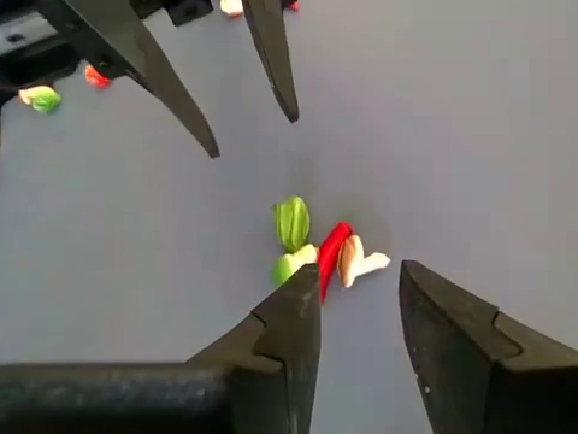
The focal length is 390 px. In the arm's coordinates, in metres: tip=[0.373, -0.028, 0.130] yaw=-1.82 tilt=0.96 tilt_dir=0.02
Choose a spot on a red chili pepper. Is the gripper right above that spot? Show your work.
Red chili pepper: pixel (342, 230)
Spot straight below the gripper: (420, 369)
Offset right in the picture ≈ -0.036 m
Offset up in the picture ≈ 0.083 m
Picture right, in the arm's axes = (cos(yaw), sin(yaw)) = (cos(-1.82), sin(-1.82)) = (-0.247, -0.969)
Picture up, in the arm's axes = (-sin(yaw), cos(yaw)) = (0.969, -0.247)
Move = offset right * picture right + offset up * picture up = -0.036 * (-0.247, -0.969) + 0.083 * (0.969, -0.247) = (0.089, 0.014) m
Target = tip + move = (0.373, -0.028) + (0.089, 0.014) = (0.462, -0.014) m
Length of the move = sqrt(0.089^2 + 0.014^2) = 0.090 m
Lined up (within 0.02 m)? 0.090 >= 0.02, so no
